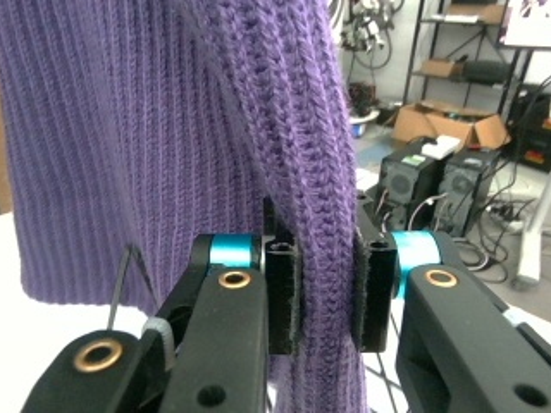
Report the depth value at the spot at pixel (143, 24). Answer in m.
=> 0.1 meters
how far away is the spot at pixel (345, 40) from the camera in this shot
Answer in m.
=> 2.7 meters
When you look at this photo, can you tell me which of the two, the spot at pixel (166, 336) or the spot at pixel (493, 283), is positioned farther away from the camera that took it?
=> the spot at pixel (493, 283)
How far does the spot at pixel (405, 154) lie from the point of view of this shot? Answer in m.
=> 1.6 meters
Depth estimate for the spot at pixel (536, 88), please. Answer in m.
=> 2.3 meters
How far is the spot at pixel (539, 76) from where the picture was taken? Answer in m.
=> 2.6 meters
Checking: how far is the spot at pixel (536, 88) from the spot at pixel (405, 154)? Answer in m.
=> 1.4 meters
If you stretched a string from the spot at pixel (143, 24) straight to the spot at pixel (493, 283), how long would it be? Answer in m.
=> 1.6 meters
